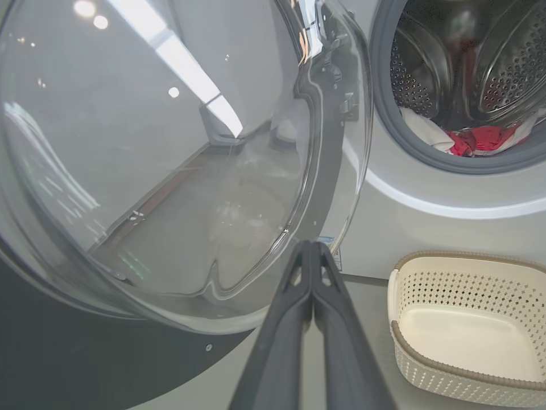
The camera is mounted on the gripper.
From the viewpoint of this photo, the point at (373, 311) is 55.1 centimeters away.
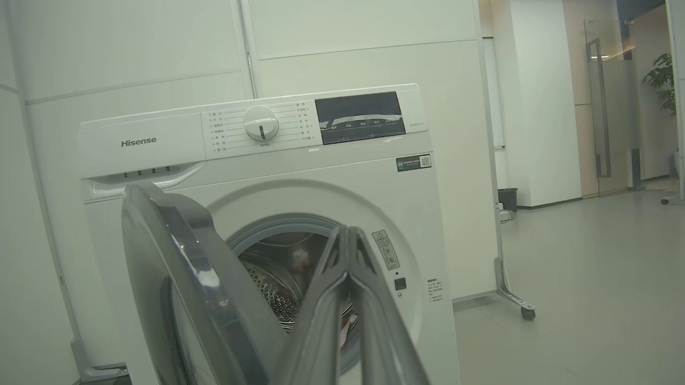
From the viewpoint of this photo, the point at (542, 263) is 156.0 centimeters away.
